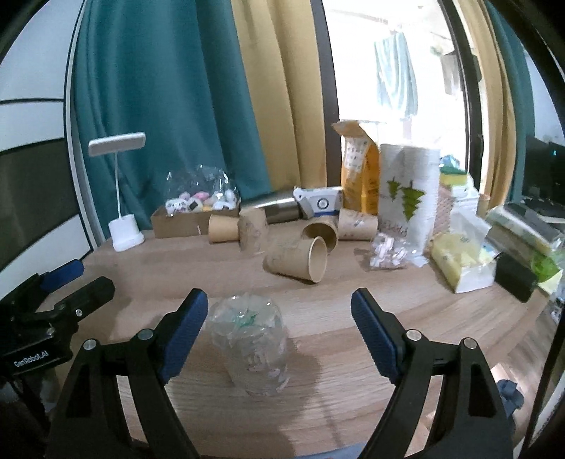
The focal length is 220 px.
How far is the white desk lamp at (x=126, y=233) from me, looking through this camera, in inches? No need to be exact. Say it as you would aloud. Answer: Twenty-one inches.
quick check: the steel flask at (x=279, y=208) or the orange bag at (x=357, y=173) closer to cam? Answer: The orange bag.
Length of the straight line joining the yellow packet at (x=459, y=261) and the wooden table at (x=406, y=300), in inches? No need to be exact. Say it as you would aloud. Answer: Four inches.
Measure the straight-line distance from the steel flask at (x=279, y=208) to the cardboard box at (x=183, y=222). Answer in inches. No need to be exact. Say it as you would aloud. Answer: Ten inches.
